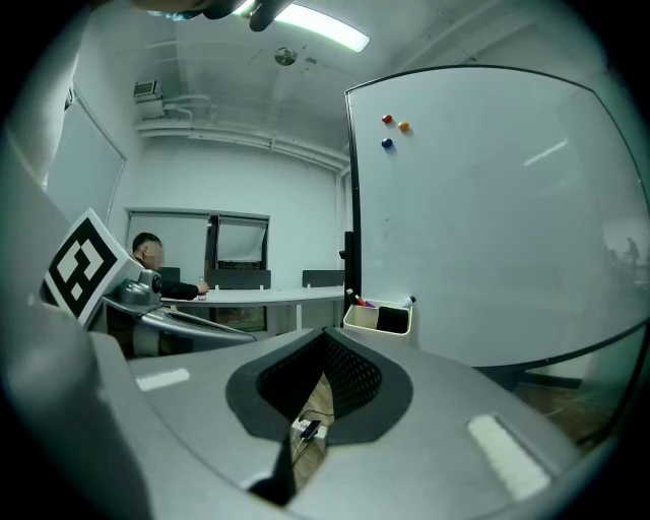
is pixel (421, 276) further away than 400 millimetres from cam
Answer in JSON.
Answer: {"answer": false}
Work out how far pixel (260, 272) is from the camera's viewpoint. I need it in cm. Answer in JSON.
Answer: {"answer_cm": 191.4}
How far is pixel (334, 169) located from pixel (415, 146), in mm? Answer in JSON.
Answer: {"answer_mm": 2450}
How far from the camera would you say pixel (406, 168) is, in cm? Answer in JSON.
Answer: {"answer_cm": 31.0}
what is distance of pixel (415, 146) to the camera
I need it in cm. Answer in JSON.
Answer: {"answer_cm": 29.7}
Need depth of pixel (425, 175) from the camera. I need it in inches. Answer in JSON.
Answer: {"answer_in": 11.4}
